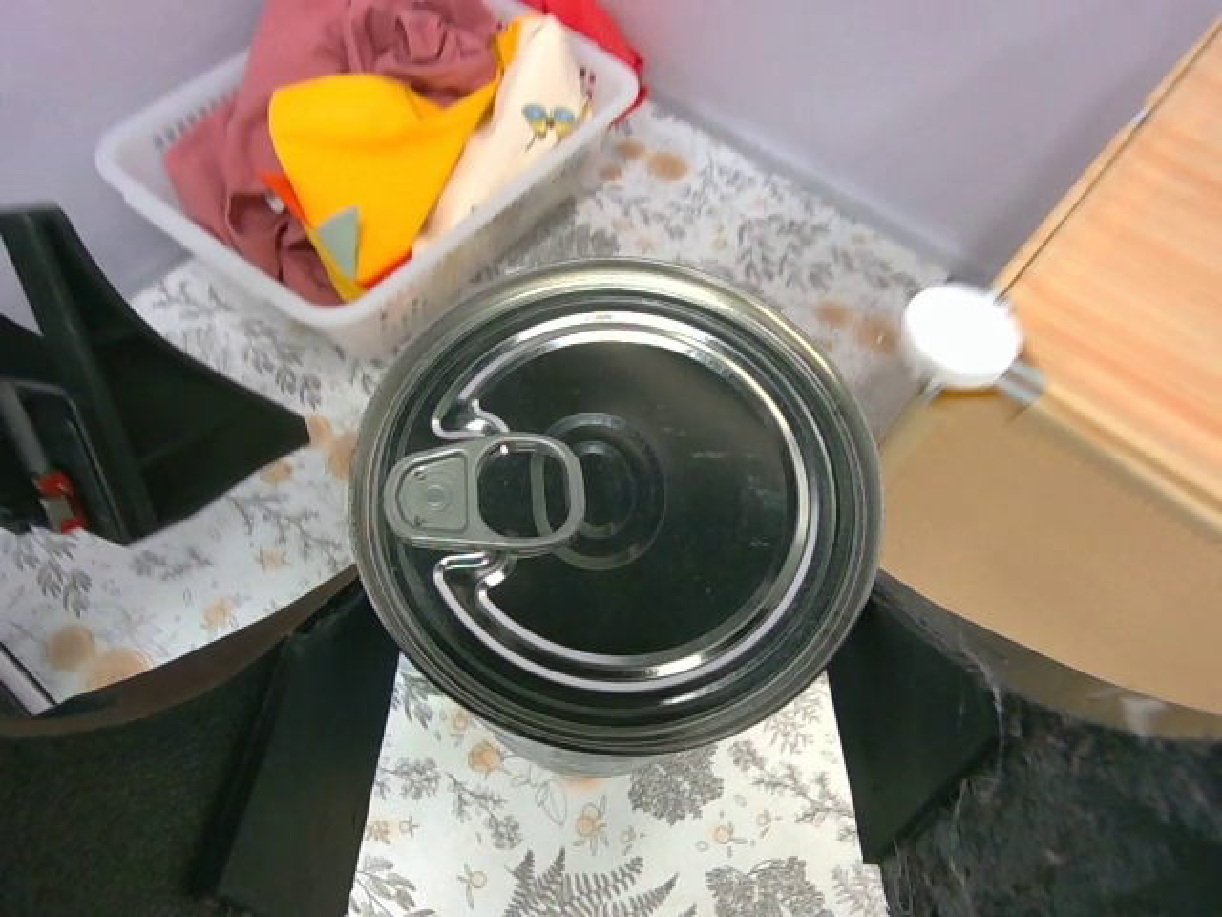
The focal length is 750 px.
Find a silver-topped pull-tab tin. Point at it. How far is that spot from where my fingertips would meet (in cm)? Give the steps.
Where the fingertips would meet: pixel (614, 560), depth ≈ 14.9 cm
Silver-topped pull-tab tin: pixel (430, 497), depth ≈ 11.2 cm
Forward = object depth - fingertip depth = 11.2 - 14.9 = -3.7 cm
Right of the fingertips ≈ -2.7 cm
Down from the fingertips ≈ -1.4 cm
Total distance = sqrt(forward^2 + right^2 + down^2) = sqrt((-3.7)^2 + (-2.7)^2 + (-1.4)^2) = 4.8 cm
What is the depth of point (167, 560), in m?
0.495
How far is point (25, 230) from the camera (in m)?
0.197
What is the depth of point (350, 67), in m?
0.575
